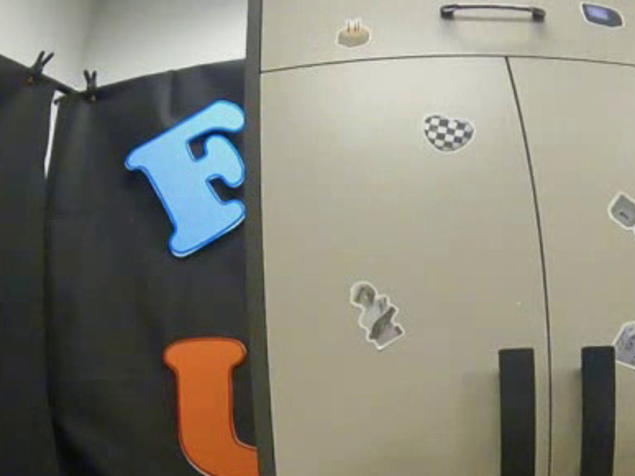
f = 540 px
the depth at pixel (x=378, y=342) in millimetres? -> approx. 428mm
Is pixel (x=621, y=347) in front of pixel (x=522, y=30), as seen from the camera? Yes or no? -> yes
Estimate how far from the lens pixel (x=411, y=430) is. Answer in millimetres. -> approx. 405mm
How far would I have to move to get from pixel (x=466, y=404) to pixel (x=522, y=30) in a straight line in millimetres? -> approx. 433mm
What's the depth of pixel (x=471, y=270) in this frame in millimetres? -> approx. 431mm
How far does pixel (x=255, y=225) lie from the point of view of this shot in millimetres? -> approx. 472mm
